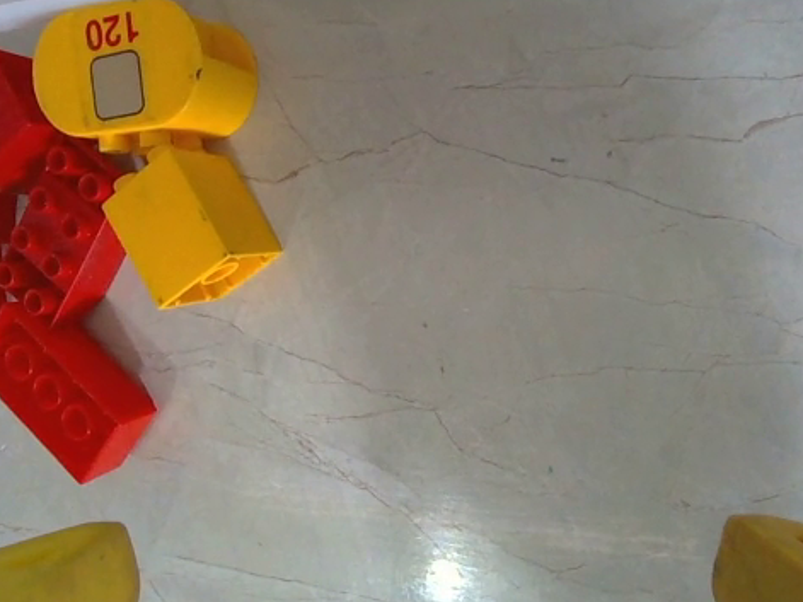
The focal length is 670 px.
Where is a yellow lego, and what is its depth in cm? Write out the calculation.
Location: (188, 220)
Edges: (149, 152), (229, 292)
Size in the image = sqrt((229 - 149)**2 + (292 - 152)**2) = 161 px
Actual size ~ 5.1 cm
Depth = focal length * actual size / size in the image = 670 * 5.1 / 161 = 21.2 cm
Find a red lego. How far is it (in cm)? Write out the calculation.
Location: (82, 405)
Edges: (25, 422), (100, 346)
Size in the image = sqrt((100 - 25)**2 + (422 - 346)**2) = 107 px
Actual size ~ 3.8 cm
Depth = focal length * actual size / size in the image = 670 * 3.8 / 107 = 23.8 cm
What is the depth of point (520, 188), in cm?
19.7
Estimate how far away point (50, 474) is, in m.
0.271
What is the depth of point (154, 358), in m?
0.247
